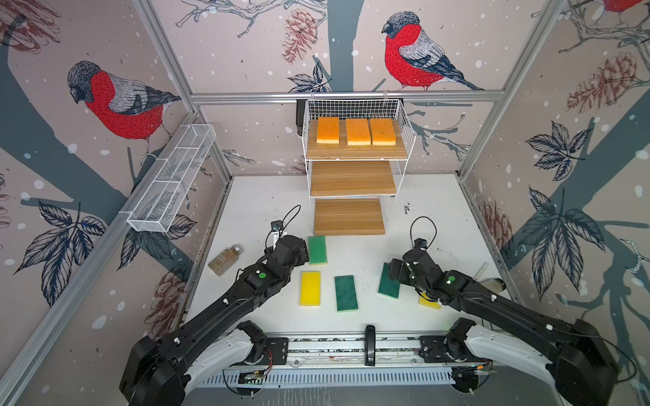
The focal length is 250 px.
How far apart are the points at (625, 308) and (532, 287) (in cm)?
27.3
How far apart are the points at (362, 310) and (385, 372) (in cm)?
18.0
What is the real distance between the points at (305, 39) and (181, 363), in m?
0.92
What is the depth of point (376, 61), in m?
0.89
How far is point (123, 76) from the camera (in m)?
0.67
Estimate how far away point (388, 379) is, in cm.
70.5
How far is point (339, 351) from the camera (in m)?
0.76
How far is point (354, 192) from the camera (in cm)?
84.1
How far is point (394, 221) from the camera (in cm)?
106.4
